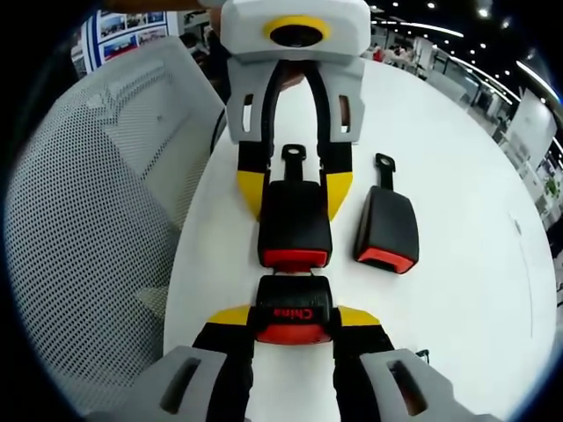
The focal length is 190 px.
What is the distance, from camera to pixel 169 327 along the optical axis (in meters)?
0.115

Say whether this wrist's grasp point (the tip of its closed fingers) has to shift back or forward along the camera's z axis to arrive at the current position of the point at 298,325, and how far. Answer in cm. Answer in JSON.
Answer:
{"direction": "back", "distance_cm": 2.7}

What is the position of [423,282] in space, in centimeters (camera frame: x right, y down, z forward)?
(13.2, 6.2, 13.8)

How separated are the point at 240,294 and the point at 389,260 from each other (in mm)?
122

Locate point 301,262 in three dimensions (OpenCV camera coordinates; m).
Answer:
(0.010, 0.032, 0.132)

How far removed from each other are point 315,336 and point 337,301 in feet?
0.139

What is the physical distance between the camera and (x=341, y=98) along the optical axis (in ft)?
0.374

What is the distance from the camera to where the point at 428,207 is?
186mm

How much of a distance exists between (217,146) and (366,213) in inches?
8.18

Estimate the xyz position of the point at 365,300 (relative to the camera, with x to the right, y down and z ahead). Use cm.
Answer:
(6.4, 6.7, 13.4)

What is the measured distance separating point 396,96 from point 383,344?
627mm

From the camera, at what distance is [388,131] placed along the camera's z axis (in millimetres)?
273

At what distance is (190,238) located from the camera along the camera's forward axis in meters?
0.160

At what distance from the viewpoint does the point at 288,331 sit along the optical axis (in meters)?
0.098

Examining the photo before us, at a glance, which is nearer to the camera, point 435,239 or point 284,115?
point 435,239

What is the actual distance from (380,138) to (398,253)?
216 mm

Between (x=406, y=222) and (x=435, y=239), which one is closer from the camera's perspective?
(x=406, y=222)

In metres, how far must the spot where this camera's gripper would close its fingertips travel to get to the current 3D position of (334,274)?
0.044

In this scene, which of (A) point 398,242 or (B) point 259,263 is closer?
(A) point 398,242

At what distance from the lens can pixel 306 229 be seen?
13.2 cm

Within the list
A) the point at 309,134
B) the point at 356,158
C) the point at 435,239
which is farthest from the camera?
the point at 309,134

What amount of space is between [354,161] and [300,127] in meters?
0.099

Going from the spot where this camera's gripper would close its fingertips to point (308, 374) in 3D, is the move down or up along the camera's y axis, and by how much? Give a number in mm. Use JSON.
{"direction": "down", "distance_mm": 54}

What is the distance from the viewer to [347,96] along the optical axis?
4.33 inches

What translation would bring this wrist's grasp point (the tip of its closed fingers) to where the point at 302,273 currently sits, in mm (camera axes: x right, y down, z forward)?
(7, -20, 10)

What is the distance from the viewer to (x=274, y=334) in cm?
9.8

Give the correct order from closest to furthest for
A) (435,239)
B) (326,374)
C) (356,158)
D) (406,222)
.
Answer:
(326,374)
(406,222)
(435,239)
(356,158)
